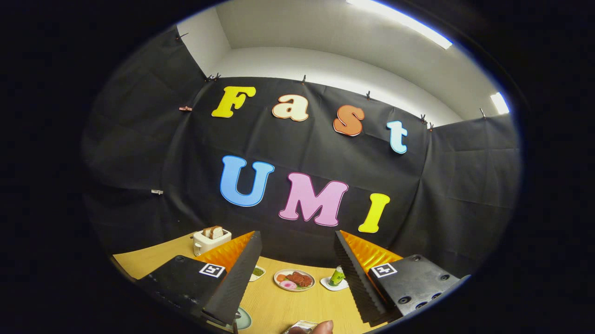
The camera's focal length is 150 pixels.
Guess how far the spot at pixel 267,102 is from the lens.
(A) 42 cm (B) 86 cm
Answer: B
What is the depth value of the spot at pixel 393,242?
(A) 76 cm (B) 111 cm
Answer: A
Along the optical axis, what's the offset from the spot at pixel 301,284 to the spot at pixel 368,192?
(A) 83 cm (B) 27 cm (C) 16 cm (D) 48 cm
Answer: B
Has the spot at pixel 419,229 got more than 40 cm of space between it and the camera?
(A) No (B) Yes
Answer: B
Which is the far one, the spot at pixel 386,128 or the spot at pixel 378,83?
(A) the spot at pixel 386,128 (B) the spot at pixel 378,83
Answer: B
